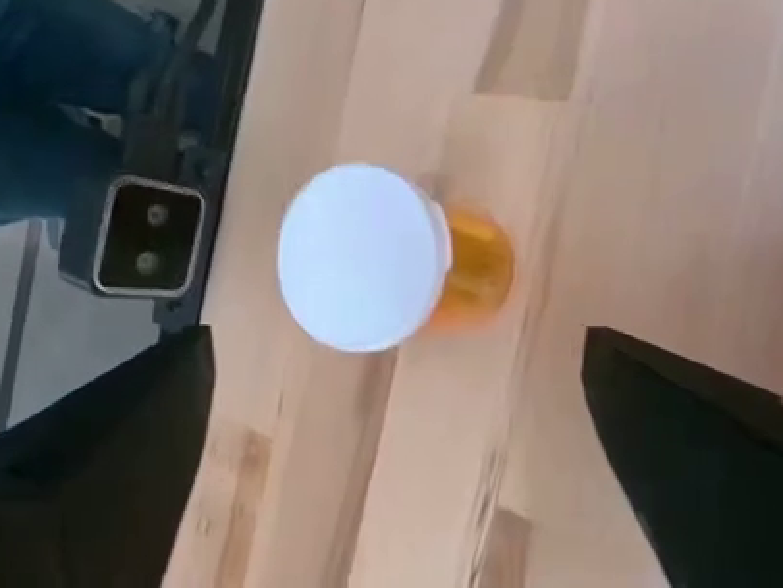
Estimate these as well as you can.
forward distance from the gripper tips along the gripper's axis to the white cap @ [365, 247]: 4.3 centimeters
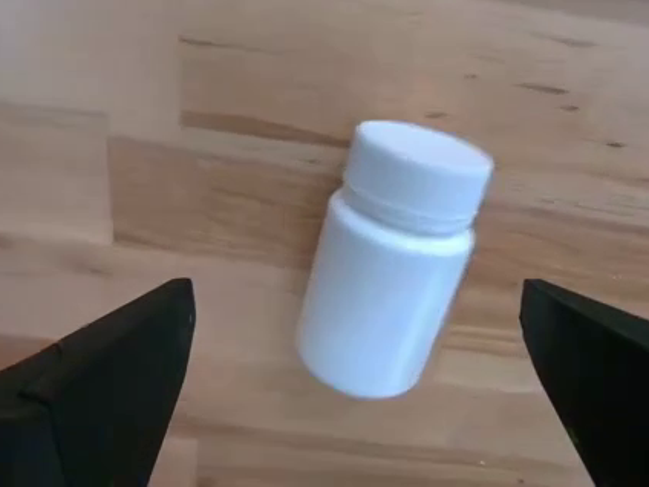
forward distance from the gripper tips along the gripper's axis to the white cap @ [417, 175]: 1.7 centimeters
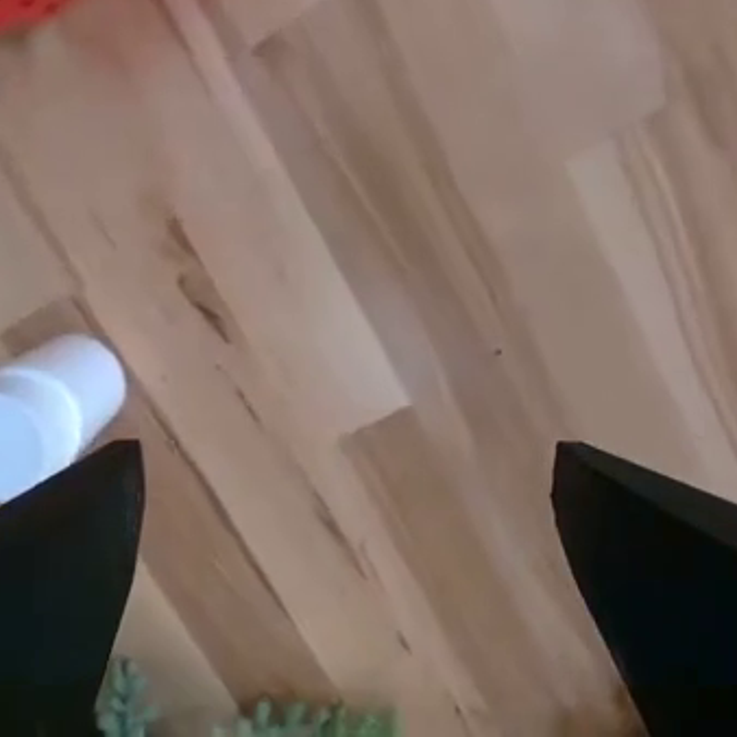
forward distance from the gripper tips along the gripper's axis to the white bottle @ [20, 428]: 9.8 centimeters
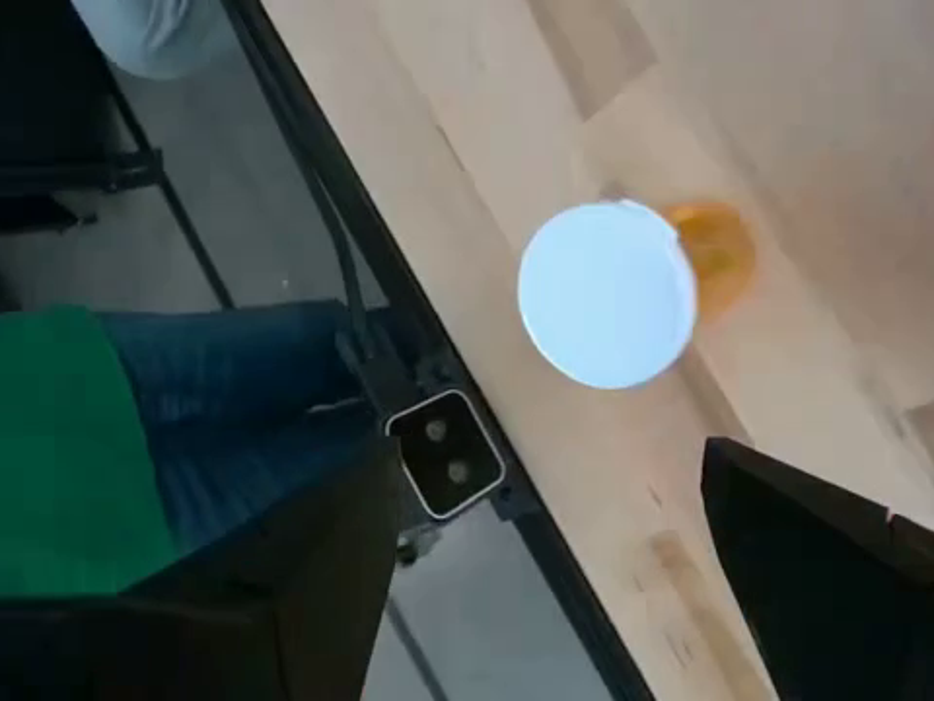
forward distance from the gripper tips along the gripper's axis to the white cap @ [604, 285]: 5.0 centimeters
